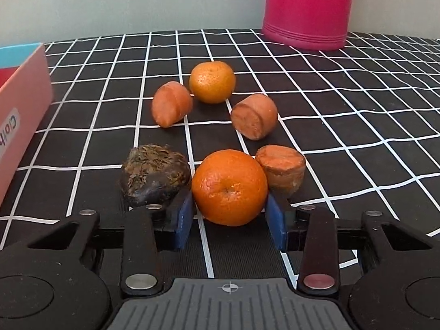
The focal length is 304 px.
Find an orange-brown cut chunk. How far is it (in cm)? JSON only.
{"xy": [281, 173], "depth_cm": 16.1}
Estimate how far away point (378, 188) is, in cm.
18.5
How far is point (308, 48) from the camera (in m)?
0.41
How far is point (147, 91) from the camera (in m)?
0.28
